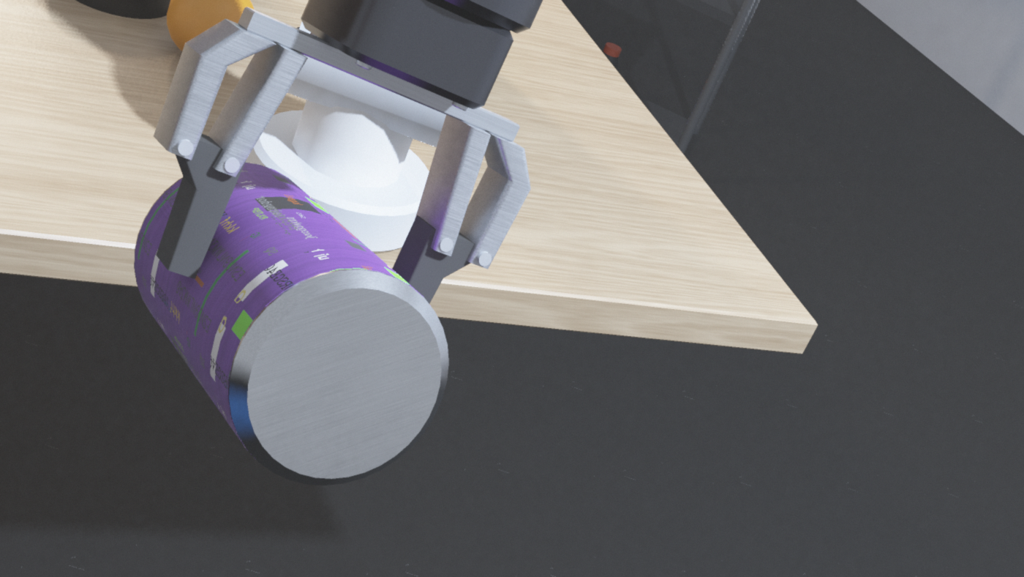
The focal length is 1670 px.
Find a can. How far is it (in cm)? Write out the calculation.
Position in the image: (298, 333)
Endpoints: (214, 403), (358, 239)
Size in the image = √((358 - 214)² + (403 - 239)²) = 218 px
Physical size ≈ 6.4 cm
Distance from the camera = focal length · physical size / size in the image = 1670 · 6.4 / 218 = 49.0 cm
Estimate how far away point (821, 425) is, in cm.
236.9
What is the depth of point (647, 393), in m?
2.271
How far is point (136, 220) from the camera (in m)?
0.996
